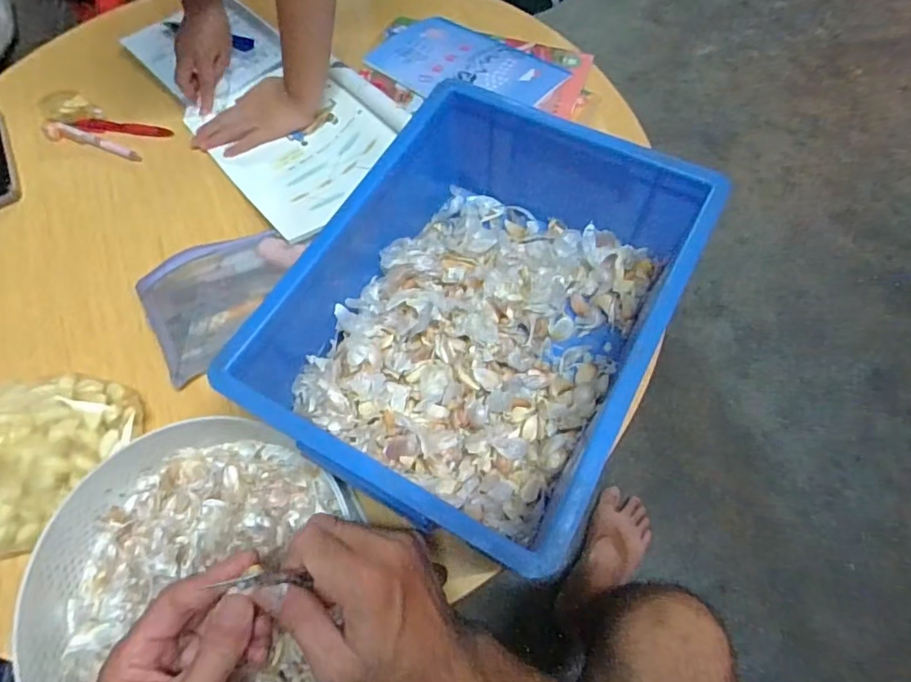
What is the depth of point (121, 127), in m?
0.635
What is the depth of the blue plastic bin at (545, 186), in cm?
45.1
